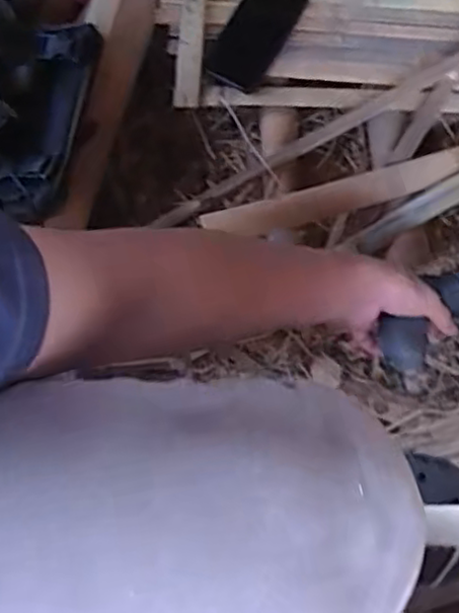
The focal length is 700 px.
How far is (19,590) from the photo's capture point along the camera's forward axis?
0.275 m

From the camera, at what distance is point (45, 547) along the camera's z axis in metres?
0.272

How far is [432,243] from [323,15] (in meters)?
0.331

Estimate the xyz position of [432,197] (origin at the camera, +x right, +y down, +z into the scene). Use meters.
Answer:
(0.241, -0.130, 0.794)

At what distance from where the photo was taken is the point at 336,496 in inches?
10.10

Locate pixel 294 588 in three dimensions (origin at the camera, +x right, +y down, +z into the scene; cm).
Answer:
(2.3, 8.9, 24.5)

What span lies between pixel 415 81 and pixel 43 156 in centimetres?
45.2

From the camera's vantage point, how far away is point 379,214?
2.631 ft

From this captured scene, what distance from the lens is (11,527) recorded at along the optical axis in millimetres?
280

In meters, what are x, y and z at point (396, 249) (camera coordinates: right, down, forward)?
(0.196, -0.067, 0.797)

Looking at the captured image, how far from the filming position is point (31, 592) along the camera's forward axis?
273 mm

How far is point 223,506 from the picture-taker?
250mm

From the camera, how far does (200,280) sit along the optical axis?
17.99 inches

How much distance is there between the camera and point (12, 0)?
85.3cm

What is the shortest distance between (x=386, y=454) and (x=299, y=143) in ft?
1.986

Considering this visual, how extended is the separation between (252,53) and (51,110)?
0.262 m

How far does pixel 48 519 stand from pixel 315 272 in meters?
0.311
